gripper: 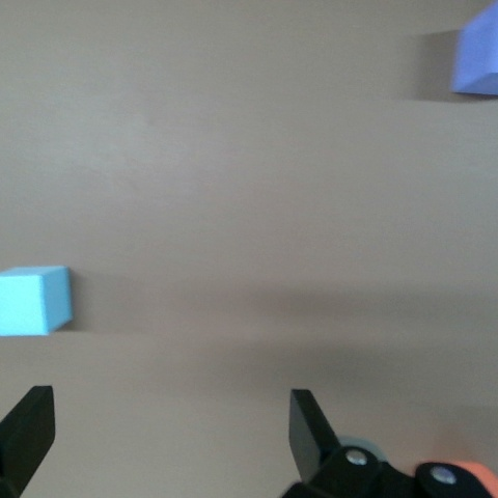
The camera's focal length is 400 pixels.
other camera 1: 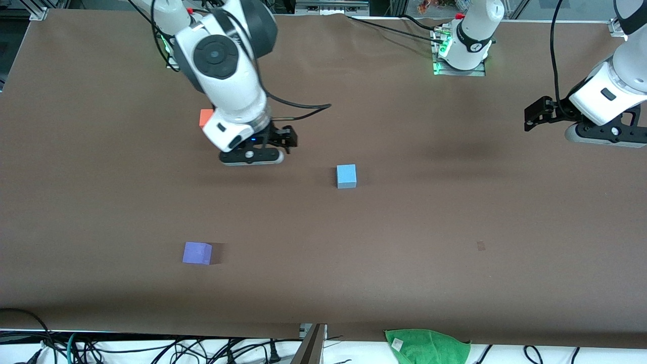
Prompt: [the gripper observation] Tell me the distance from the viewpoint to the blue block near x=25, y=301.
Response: Roughly 39.3 cm.

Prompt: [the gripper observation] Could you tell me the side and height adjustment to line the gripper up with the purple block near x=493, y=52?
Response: 26.0 cm to the right and 20.6 cm up, then it's aligned.

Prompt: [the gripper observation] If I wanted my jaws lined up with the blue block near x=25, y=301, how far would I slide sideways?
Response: 16.0 cm to the left, approximately.

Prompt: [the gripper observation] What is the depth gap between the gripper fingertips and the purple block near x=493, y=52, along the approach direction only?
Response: Approx. 19.7 cm.

